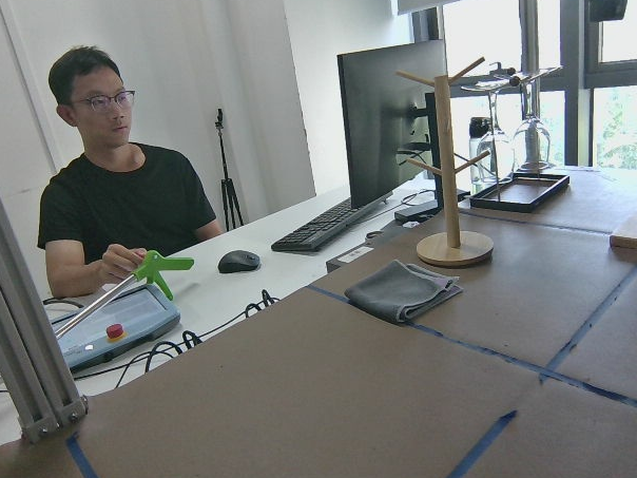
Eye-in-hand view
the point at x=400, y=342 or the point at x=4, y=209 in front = point at x=4, y=209
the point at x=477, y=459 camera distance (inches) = 16.9
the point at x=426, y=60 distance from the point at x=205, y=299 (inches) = 30.2
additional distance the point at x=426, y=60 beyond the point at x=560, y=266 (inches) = 17.9
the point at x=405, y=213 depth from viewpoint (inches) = 51.3
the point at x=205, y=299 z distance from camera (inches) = 42.1
